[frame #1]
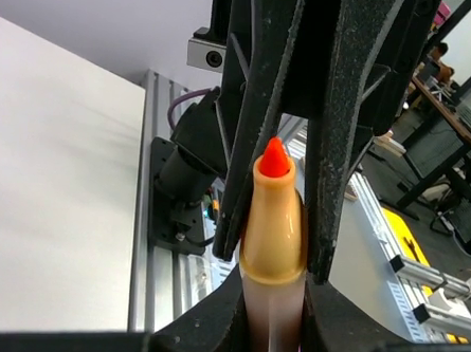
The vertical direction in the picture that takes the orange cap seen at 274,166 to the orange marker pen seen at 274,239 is down.
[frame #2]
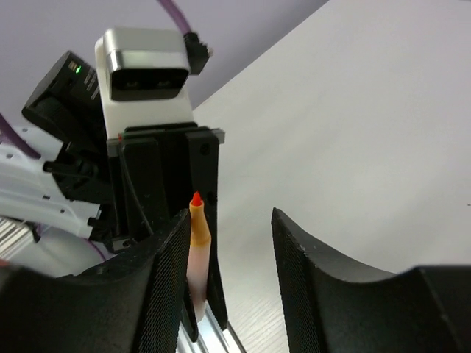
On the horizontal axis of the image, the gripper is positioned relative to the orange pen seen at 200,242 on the right.
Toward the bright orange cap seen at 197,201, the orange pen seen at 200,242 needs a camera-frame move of 0.1 cm to the left, 2.3 cm up and 0.5 cm back.
